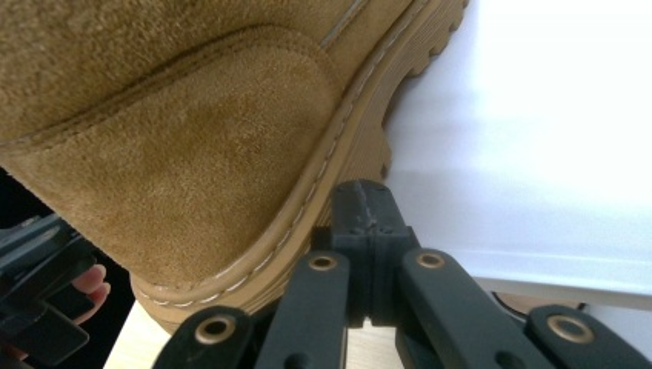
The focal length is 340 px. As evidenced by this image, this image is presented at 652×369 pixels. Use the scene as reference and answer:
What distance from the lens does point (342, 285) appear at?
6.4cm

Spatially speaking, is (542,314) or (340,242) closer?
(542,314)

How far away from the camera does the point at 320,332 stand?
5.2 centimetres

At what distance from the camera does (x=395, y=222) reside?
85 mm

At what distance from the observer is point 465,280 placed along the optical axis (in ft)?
0.210

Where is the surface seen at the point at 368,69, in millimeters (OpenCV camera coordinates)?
(22, -59, 172)

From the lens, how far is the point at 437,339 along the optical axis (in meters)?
0.055

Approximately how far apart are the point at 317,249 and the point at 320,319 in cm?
3.0

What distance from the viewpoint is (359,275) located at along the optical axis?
0.079m

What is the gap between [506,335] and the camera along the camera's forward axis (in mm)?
50

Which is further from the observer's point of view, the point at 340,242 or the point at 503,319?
the point at 340,242

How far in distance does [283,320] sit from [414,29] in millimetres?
189

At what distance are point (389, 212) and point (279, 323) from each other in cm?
4.6

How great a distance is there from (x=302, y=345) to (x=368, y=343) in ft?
0.867

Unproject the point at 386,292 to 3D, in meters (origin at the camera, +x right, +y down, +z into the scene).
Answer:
(0.015, 0.026, 0.080)

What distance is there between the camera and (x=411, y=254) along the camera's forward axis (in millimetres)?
73
